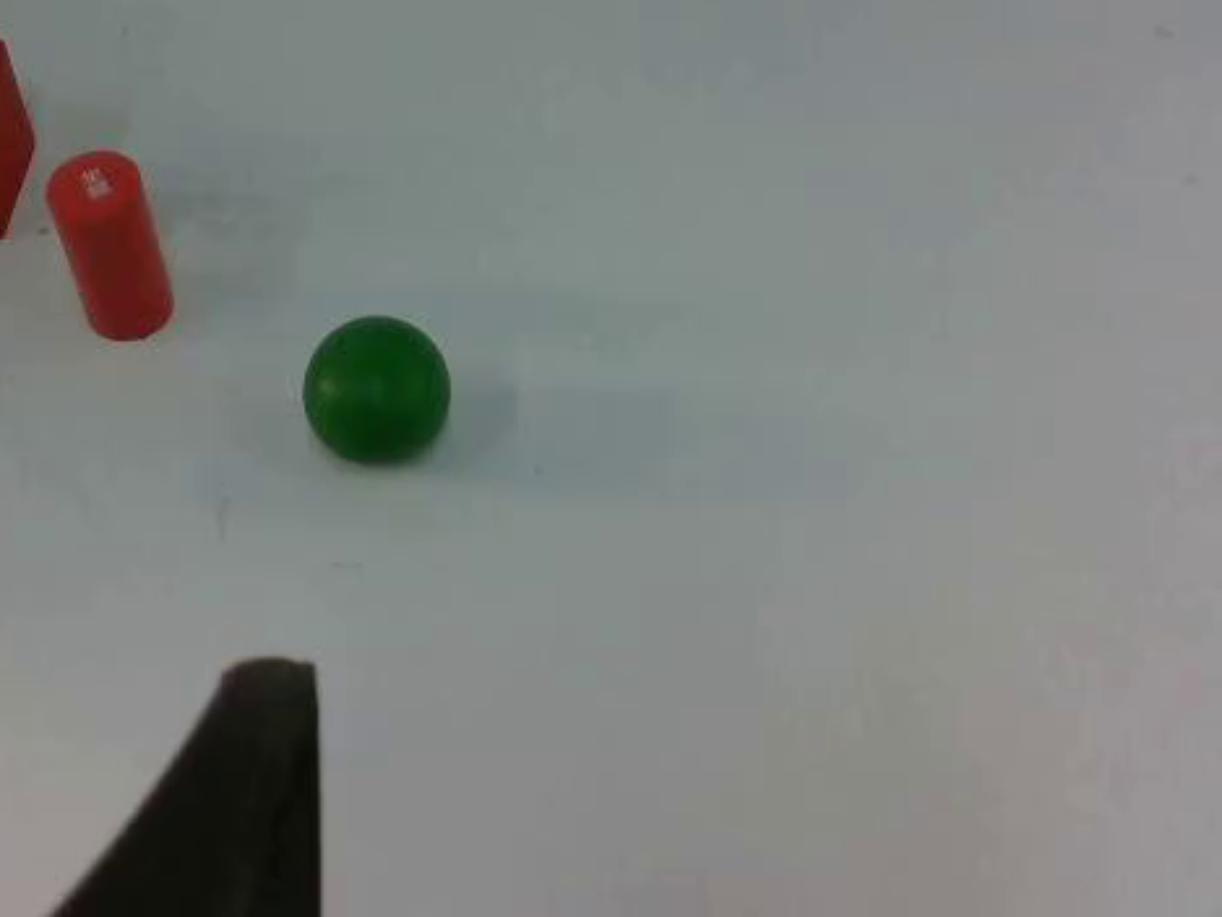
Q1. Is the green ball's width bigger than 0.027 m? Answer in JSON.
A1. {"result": true}

